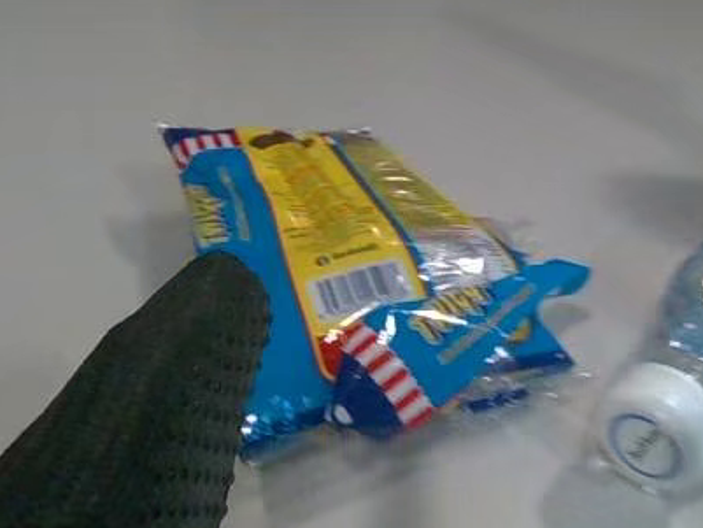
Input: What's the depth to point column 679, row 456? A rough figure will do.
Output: Along the camera's viewing axis, point column 679, row 456 is 0.17 m out.
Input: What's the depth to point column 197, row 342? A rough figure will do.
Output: Along the camera's viewing axis, point column 197, row 342 is 0.08 m out.
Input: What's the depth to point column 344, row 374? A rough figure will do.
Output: Along the camera's viewing axis, point column 344, row 374 is 0.19 m out.
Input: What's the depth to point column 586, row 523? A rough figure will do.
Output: Along the camera's viewing axis, point column 586, row 523 is 0.19 m out.
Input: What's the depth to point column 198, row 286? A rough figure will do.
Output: Along the camera's viewing axis, point column 198, row 286 is 0.09 m out.
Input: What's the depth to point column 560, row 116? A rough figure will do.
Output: Along the camera's viewing axis, point column 560, row 116 is 0.41 m out.
